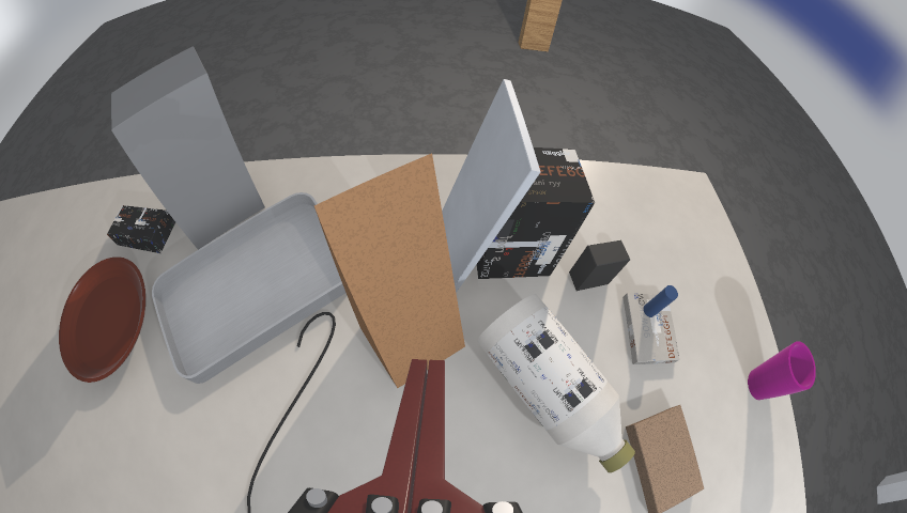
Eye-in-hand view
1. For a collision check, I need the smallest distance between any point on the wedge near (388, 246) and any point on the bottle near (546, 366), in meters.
0.015 meters
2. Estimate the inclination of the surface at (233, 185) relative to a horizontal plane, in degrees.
90 degrees
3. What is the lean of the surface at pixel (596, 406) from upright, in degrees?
87 degrees
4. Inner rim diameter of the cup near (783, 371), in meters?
0.050 meters
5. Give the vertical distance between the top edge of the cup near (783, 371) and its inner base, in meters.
0.072 meters
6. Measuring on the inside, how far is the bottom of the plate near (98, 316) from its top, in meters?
0.015 meters
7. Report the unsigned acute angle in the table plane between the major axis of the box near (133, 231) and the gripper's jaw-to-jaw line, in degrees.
4 degrees
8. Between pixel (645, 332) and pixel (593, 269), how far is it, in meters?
0.097 meters
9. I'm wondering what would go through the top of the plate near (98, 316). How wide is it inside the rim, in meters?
0.150 meters
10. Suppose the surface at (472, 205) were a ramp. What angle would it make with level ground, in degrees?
78 degrees
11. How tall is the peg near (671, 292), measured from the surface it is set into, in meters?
0.046 meters
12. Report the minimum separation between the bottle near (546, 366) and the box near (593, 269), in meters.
0.063 meters
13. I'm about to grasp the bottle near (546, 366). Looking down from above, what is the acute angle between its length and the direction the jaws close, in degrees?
53 degrees
